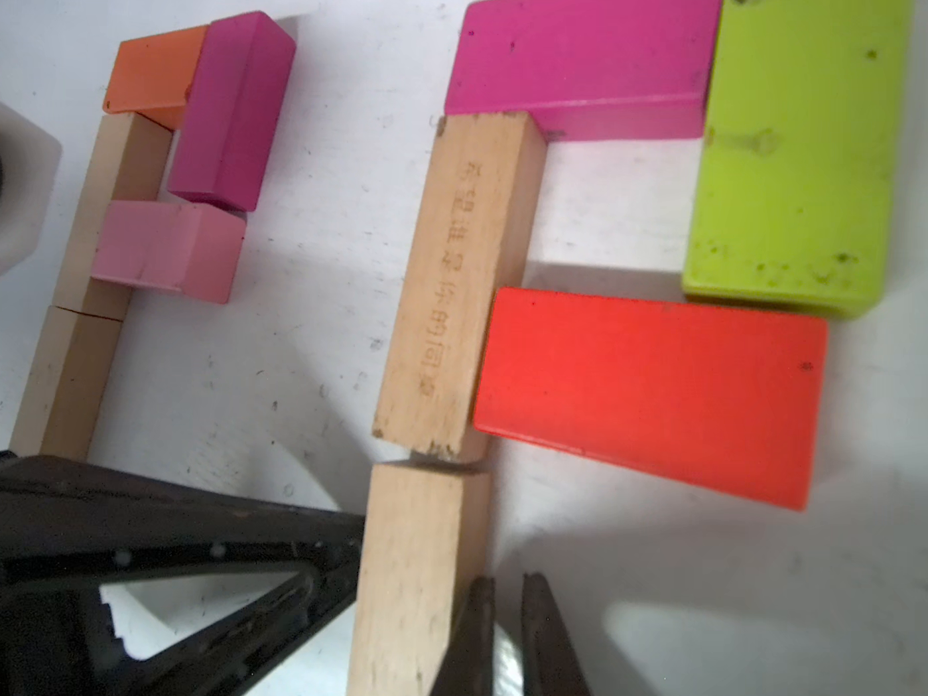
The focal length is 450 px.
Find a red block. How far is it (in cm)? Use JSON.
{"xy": [681, 392], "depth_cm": 8.1}
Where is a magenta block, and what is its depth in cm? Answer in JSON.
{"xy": [248, 49], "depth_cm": 14.7}
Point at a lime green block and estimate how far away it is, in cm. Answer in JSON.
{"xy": [792, 209], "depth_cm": 7.8}
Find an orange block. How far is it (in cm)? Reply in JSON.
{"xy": [150, 79], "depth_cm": 17.1}
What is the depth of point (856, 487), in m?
0.079
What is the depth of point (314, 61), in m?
0.155
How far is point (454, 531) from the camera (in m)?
0.094
